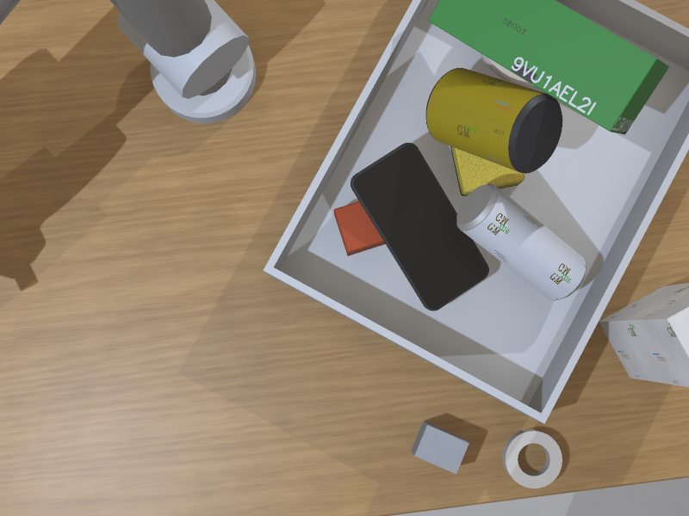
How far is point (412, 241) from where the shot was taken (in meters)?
0.955

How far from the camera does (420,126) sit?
1013 millimetres

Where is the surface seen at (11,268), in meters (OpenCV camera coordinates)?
(-0.339, 0.011, 1.004)

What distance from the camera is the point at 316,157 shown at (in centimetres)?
101.3

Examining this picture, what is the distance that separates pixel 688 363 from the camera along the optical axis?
0.795m

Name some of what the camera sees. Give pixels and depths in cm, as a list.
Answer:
- block (439,447): 94.7 cm
- phone (419,226): 95.5 cm

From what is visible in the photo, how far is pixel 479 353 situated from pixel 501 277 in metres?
0.080

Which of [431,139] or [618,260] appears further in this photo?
[431,139]

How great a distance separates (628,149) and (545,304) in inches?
7.14

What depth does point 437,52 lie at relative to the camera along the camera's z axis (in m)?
1.019

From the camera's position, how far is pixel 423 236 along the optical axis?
95.7 centimetres

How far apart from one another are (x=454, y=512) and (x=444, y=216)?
0.862 meters

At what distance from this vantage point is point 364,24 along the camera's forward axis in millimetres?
1024

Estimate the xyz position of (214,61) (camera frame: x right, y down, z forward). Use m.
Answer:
(-0.113, -0.171, 0.857)

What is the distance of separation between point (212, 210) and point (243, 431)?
0.227m

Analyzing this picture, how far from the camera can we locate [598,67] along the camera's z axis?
0.849 metres

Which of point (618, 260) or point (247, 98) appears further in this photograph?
point (247, 98)

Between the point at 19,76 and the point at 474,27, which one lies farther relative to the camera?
the point at 19,76
